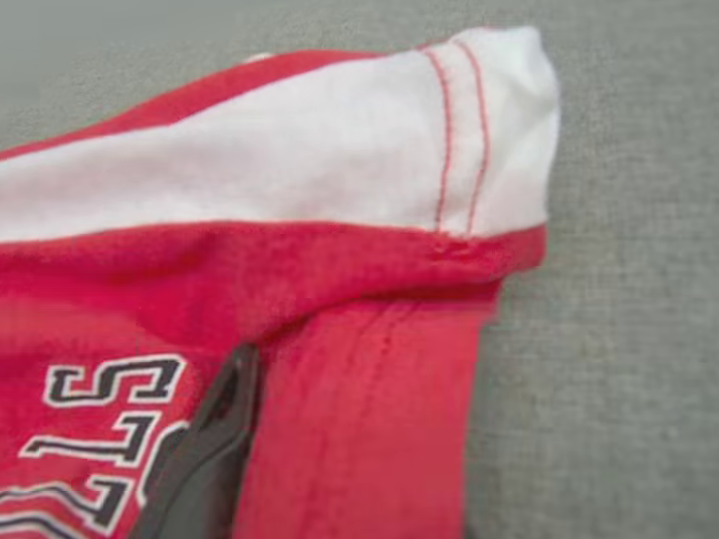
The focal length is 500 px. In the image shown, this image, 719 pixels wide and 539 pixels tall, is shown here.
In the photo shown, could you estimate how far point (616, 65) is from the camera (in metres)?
0.137

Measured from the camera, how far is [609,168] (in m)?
0.115

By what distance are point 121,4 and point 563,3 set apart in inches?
20.65

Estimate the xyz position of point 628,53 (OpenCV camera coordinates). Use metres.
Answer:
(0.068, -0.055, 0.139)

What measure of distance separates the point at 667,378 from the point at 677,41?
3.85 inches

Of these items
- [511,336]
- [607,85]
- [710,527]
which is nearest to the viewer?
[710,527]

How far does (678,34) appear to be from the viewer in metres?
0.140

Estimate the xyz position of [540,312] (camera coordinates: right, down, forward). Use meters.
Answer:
(0.033, 0.008, 0.096)

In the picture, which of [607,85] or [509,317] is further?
[607,85]

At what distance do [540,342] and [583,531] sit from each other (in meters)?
0.032

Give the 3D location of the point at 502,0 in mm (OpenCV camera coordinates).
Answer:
(45, -85, 171)

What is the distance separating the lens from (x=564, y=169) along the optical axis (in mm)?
117

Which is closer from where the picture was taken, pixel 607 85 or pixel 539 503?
pixel 539 503

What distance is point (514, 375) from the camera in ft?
0.293

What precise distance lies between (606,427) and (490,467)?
0.063ft

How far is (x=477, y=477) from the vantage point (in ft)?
0.262

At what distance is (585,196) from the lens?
111 mm

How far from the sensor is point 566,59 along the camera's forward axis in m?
0.142

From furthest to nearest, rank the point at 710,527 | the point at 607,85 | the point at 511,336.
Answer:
the point at 607,85
the point at 511,336
the point at 710,527

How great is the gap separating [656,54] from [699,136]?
0.109 ft

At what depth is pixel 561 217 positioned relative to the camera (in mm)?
109

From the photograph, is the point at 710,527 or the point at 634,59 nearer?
the point at 710,527
